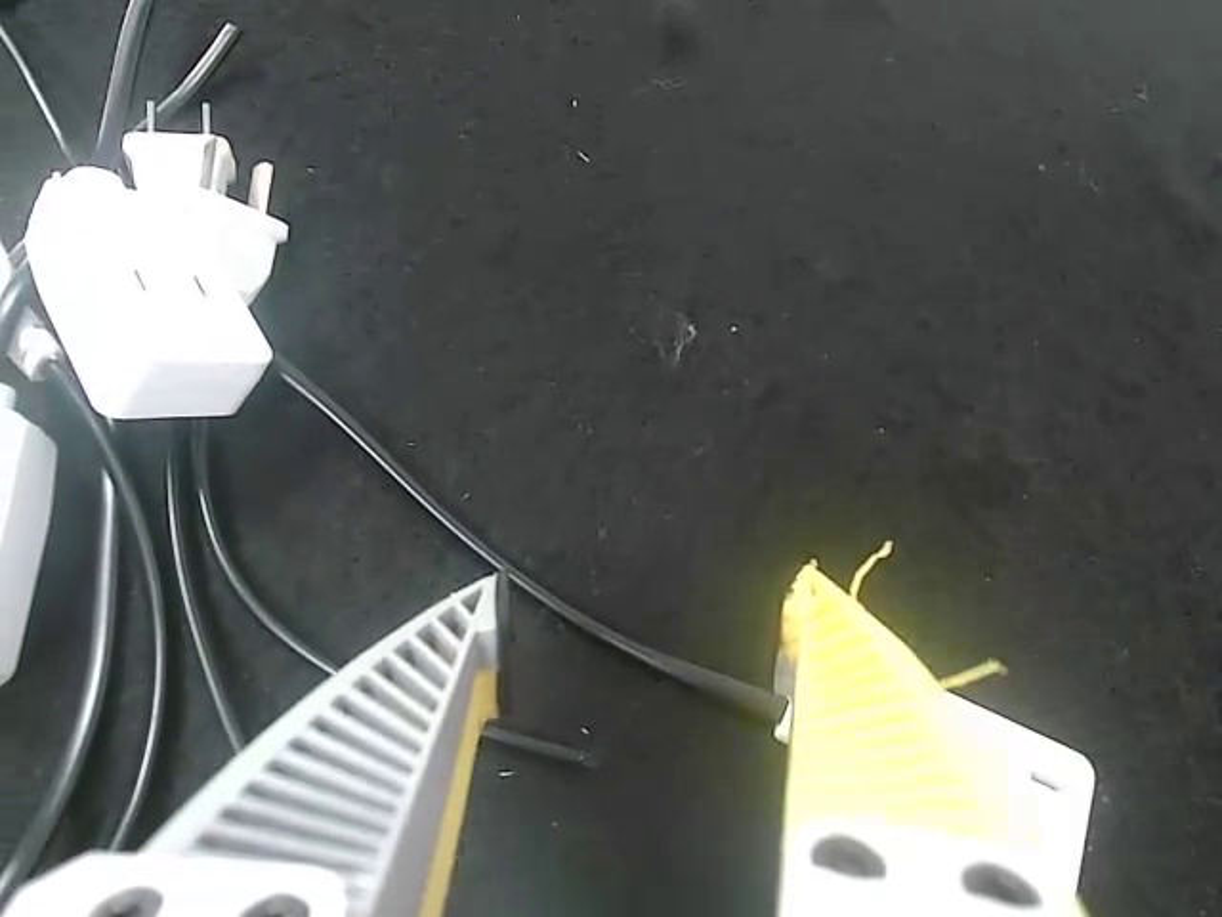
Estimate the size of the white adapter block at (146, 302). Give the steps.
Real size ≈ 5.9 cm
Endpoints: (87, 167), (196, 415)
Size in the image = √((196 − 87)² + (415 − 167)²) = 271 px
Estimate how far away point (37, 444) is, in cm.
16.9
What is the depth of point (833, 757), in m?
0.085
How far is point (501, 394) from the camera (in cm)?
20.9
